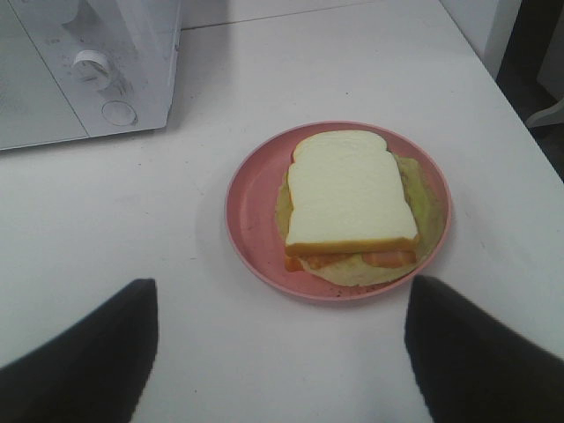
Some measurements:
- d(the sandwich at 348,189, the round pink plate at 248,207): 10.8 cm
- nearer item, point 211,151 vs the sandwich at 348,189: The sandwich at 348,189
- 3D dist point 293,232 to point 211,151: 19.2 cm
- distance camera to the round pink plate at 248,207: 44.6 cm
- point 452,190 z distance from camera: 44.6 cm
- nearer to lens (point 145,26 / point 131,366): Point 131,366
